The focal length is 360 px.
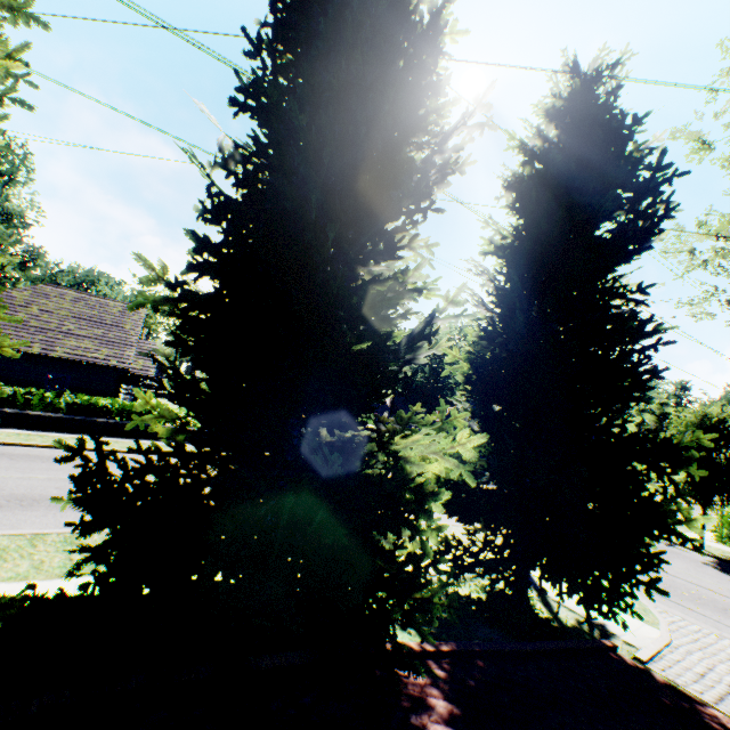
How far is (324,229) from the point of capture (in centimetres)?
516

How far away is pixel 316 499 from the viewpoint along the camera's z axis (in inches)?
167

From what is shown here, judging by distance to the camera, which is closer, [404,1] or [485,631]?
[404,1]

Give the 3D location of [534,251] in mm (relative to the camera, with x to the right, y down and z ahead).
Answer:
(3408, -2283, 7344)

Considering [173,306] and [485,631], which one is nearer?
[173,306]

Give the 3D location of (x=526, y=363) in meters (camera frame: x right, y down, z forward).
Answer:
(3.42, -0.04, 7.73)

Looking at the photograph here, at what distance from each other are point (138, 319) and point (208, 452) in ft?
77.1

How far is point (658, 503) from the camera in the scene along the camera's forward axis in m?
6.29

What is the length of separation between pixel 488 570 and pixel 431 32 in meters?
9.17

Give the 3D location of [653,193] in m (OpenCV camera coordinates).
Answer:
(5.31, -3.17, 6.73)

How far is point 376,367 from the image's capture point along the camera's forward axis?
4.92 metres

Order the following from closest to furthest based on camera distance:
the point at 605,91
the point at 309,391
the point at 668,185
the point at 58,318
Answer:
the point at 309,391, the point at 668,185, the point at 605,91, the point at 58,318

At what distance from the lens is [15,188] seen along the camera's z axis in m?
65.3

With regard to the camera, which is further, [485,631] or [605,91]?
[605,91]

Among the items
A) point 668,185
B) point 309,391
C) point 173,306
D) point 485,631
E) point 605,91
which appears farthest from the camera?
point 605,91

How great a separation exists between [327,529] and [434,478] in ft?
12.9

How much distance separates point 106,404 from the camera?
18625 mm

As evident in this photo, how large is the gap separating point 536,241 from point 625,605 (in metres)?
6.37

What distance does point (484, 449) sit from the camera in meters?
9.30

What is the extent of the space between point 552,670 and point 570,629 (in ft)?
7.95

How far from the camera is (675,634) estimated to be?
775 cm

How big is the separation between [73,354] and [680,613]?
26860 millimetres

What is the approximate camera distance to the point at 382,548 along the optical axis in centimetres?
443
